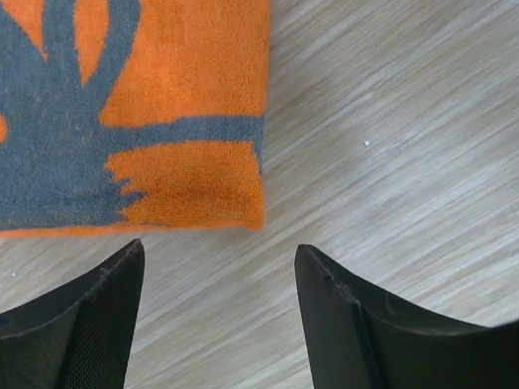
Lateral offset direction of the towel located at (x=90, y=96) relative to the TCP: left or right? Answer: left
